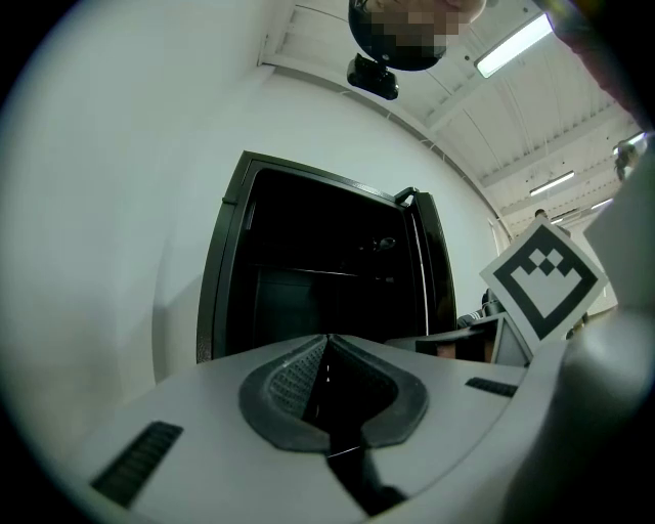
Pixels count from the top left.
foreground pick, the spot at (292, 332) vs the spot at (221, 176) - the spot at (292, 332)
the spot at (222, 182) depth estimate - 0.56 m
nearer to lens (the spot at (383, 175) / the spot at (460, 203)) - the spot at (383, 175)
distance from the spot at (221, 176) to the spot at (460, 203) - 2.06 m
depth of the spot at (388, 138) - 1.05 m
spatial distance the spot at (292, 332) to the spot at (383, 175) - 1.03 m
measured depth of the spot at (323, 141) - 0.80 m
